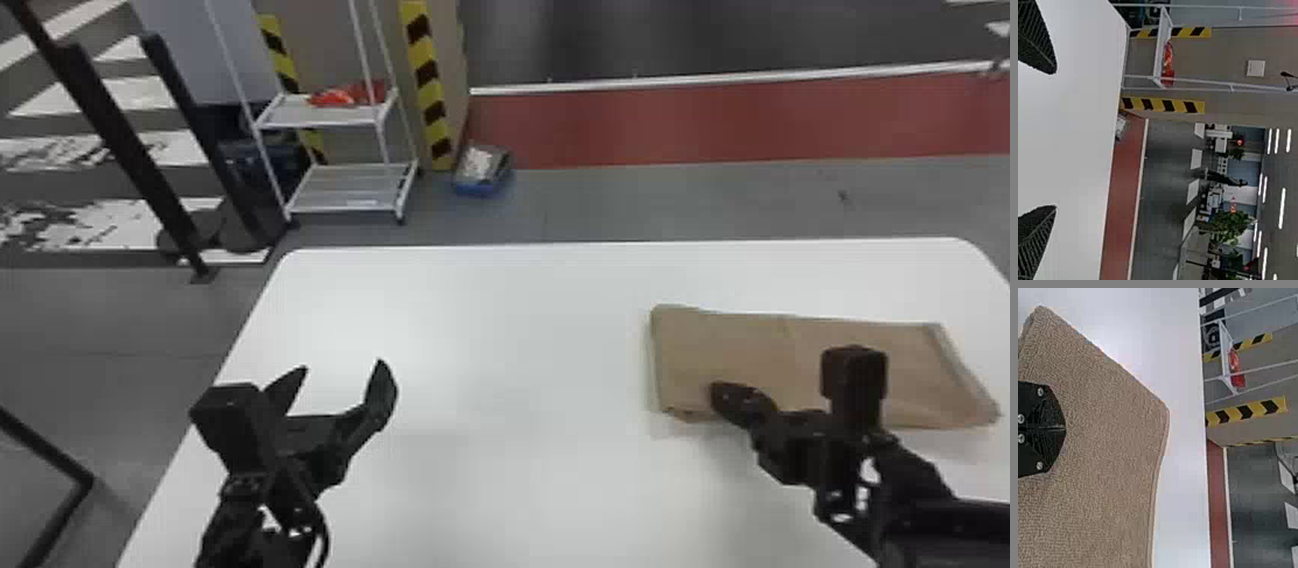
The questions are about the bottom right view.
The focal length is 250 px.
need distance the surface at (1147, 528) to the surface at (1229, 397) Approximately 6.5 feet.
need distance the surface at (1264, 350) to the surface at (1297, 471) Approximately 21.4 feet.
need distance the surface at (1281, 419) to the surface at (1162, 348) Approximately 6.5 feet.
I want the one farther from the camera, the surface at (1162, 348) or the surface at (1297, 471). The surface at (1297, 471).
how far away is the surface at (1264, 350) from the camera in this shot Approximately 7.0 feet.
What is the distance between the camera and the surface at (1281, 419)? Approximately 6.9 feet.
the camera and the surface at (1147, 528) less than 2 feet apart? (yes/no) Yes.
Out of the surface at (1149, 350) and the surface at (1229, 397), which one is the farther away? The surface at (1229, 397).
